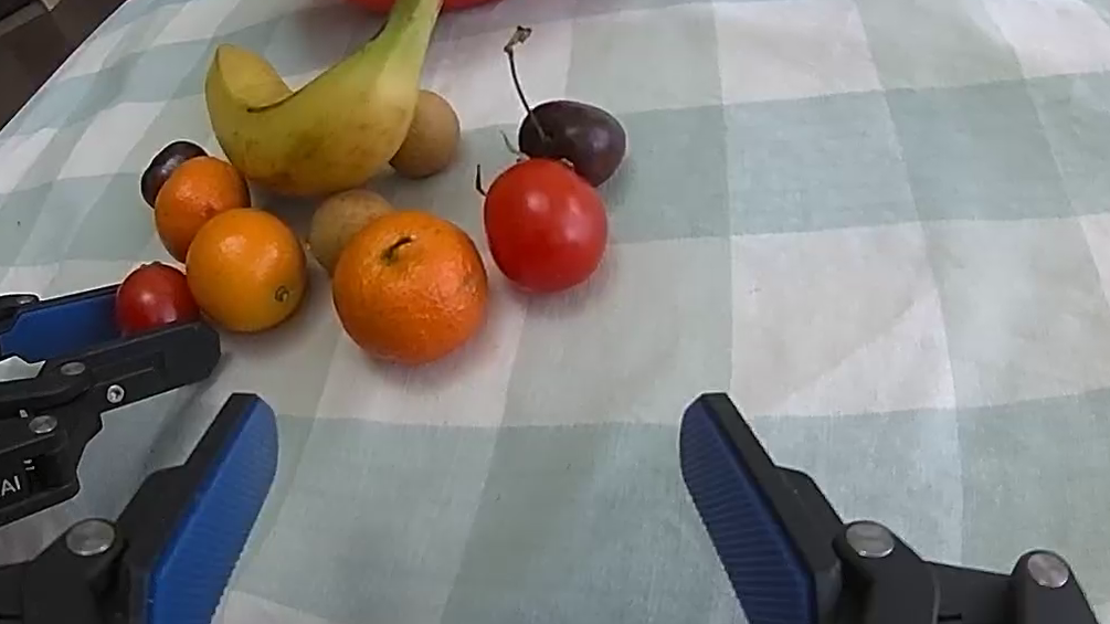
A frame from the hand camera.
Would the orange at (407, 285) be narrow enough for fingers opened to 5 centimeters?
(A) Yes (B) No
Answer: (A)
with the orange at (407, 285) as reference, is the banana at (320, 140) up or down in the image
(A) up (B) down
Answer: (A)
